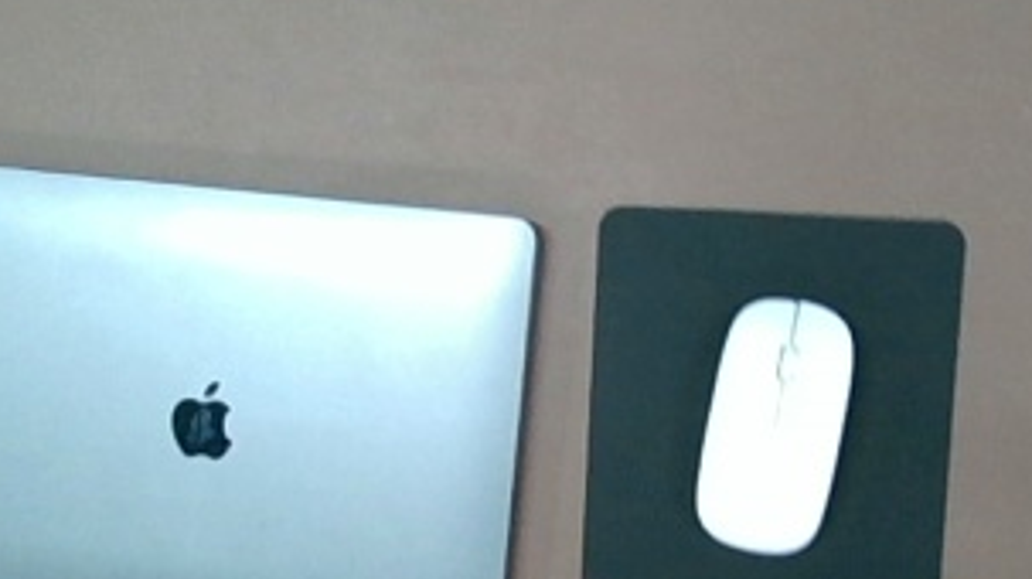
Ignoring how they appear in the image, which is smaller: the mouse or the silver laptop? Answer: mouse
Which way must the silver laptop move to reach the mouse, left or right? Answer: right
